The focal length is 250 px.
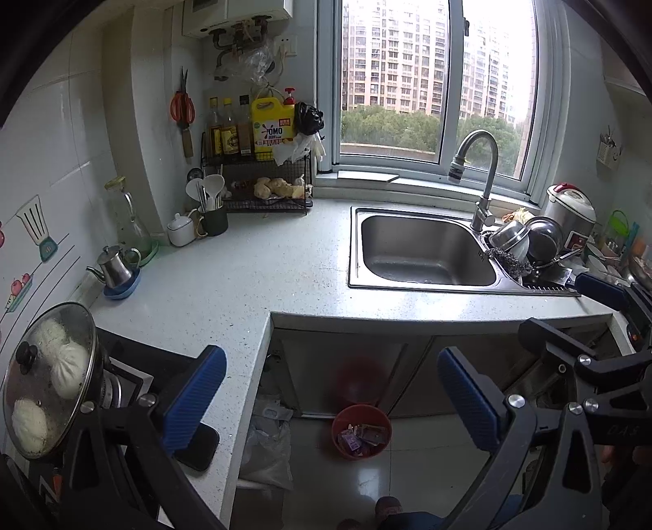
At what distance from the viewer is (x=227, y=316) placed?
459mm

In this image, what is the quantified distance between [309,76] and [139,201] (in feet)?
2.13

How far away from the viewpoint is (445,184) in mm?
879

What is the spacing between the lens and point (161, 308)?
46.3 centimetres

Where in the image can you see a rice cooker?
[571, 216]

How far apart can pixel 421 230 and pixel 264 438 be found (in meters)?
0.95

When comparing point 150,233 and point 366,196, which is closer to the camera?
point 150,233

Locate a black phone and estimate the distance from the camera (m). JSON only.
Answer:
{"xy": [200, 449], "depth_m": 0.243}

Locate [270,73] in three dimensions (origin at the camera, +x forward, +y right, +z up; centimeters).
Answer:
(58.5, -18.4, 63.2)

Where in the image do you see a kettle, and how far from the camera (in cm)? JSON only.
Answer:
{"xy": [116, 269], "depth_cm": 45.5}

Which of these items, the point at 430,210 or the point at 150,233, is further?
the point at 430,210

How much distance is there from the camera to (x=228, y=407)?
31.6 cm

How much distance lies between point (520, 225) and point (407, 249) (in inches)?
16.69

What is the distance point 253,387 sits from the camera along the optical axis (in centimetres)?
36.6

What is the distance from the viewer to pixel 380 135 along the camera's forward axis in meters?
0.85

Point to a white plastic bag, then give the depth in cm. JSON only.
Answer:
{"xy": [269, 449], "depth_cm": 72.8}

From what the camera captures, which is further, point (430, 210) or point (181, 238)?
point (430, 210)

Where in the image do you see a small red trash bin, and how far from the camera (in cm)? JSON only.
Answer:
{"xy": [361, 431], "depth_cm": 82.5}

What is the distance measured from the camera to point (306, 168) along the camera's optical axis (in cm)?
80.3

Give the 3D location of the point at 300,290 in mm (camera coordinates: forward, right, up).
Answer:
(518, -59, -36)

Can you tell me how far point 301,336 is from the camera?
1.722 ft

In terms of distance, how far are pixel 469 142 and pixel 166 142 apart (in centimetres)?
84.8

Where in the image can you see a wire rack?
[265,188]
